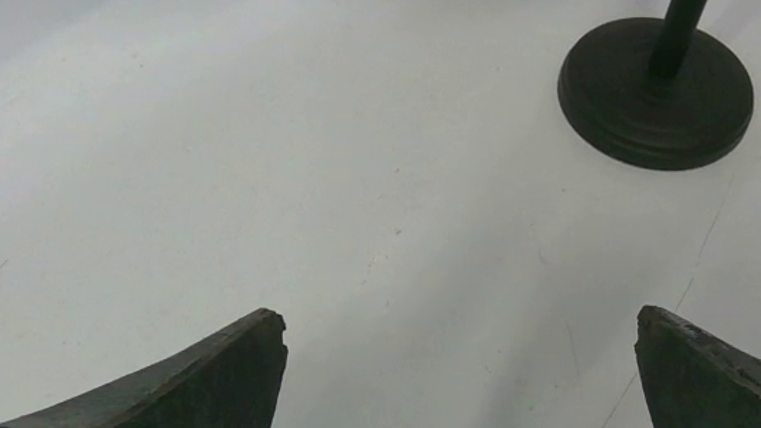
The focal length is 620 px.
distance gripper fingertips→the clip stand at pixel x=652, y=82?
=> 249 mm.
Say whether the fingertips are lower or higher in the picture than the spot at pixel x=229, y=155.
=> Lower.
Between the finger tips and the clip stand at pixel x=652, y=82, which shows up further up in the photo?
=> The clip stand at pixel x=652, y=82.
